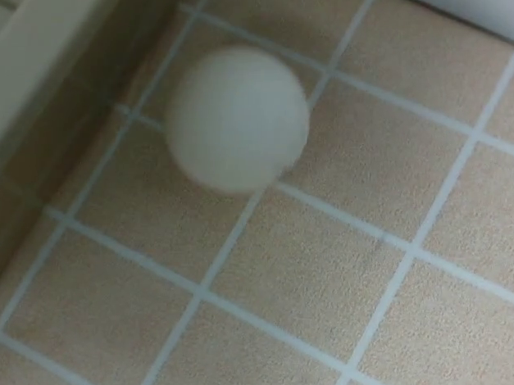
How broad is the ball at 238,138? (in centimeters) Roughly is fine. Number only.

4

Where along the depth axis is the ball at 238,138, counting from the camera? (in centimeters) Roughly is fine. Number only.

22

